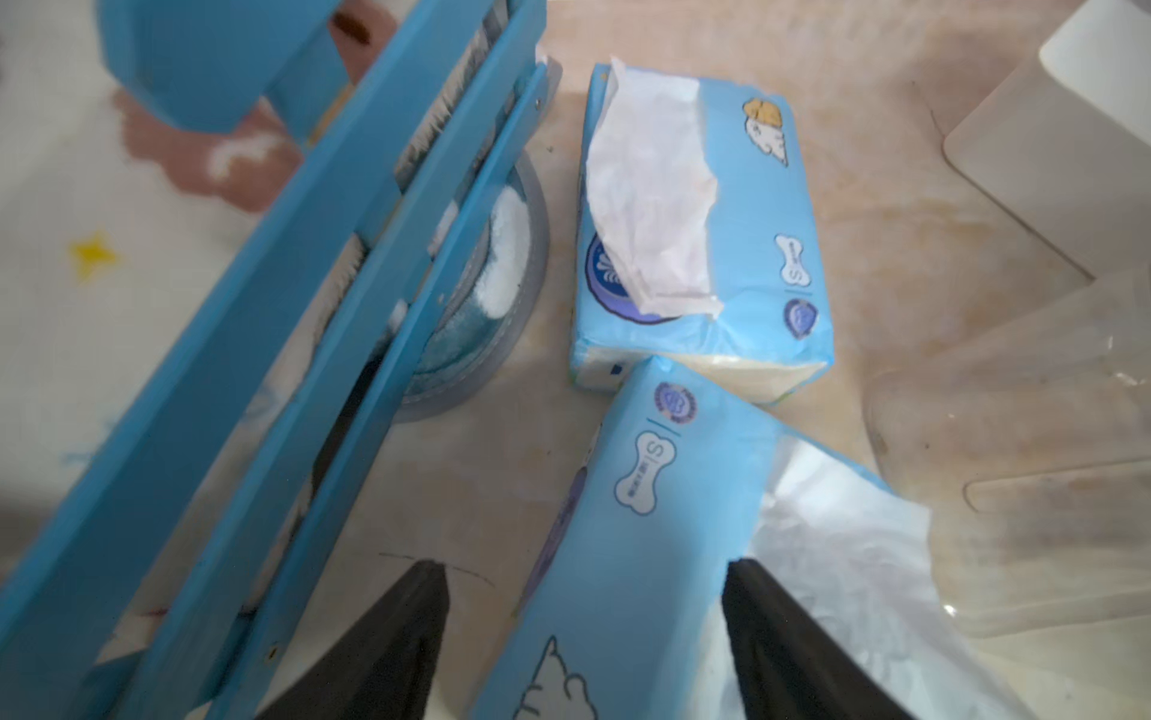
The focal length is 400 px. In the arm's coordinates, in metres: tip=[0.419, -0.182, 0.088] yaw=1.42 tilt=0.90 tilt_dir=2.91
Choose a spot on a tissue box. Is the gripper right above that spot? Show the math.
Tissue box: pixel (765, 348)
Where the gripper would land: (575, 580)
Offset right in the picture ≈ 0.067 m
Offset up in the picture ≈ 0.069 m
Picture right, in the arm's axes = (cos(yaw), sin(yaw)) = (cos(1.42), sin(1.42)) = (0.150, 0.989)
Picture up, in the arm's axes = (-sin(yaw), cos(yaw)) = (-0.989, 0.150)
Move = offset right × picture right + offset up × picture up = 0.067 × (0.150, 0.989) + 0.069 × (-0.989, 0.150) = (-0.058, 0.077) m
Target = tip + move = (0.419, -0.182) + (-0.058, 0.077) = (0.361, -0.105) m
Length of the move = √((-0.058)² + 0.077²) = 0.096 m
Lined up (within 0.02 m)? 0.096 ≥ 0.02, so no
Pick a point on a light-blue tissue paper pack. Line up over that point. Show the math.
Light-blue tissue paper pack: pixel (653, 528)
Where the gripper would land: (575, 580)
Offset right in the picture ≈ 0.022 m
Offset up in the picture ≈ 0.013 m
Picture right, in the arm's axes = (cos(yaw), sin(yaw)) = (cos(1.42), sin(1.42)) = (0.150, 0.989)
Picture up, in the arm's axes = (-sin(yaw), cos(yaw)) = (-0.989, 0.150)
Move = offset right × picture right + offset up × picture up = 0.022 × (0.150, 0.989) + 0.013 × (-0.989, 0.150) = (-0.010, 0.024) m
Target = tip + move = (0.419, -0.182) + (-0.010, 0.024) = (0.409, -0.158) m
Length of the move = √((-0.010)² + 0.024²) = 0.026 m
Lined up already (within 0.02 m)? 0.026 ≥ 0.02, so no
